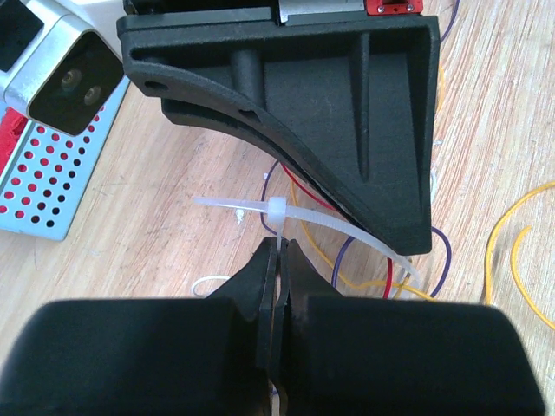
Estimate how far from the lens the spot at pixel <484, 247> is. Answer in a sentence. From the viewpoint of this photo, the spot at pixel <484, 247> is 17.1 cm away.
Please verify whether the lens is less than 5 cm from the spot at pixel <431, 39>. No
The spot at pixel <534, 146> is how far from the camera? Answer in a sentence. From the viewpoint of this photo, the spot at pixel <534, 146> is 17.5 cm away.
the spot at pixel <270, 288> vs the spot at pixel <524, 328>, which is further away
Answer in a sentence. Comparing the spot at pixel <524, 328> and the spot at pixel <270, 288>, the more distant object is the spot at pixel <524, 328>.
